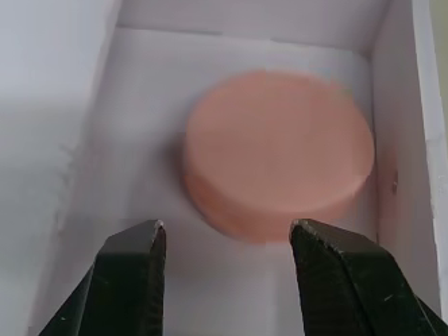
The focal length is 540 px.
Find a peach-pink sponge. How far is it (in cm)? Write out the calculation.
Position in the image: (278, 155)
Edge pixels: (183, 150), (371, 167)
Span in the image = √((371 - 183)² + (167 - 150)²) = 189 px
Physical span ≈ 5.2 cm
Depth = focal length × physical span / span in the image = 540 × 5.2 / 189 = 14.9 cm
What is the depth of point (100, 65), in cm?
14.3
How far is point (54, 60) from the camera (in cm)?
14.4
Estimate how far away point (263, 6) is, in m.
0.185
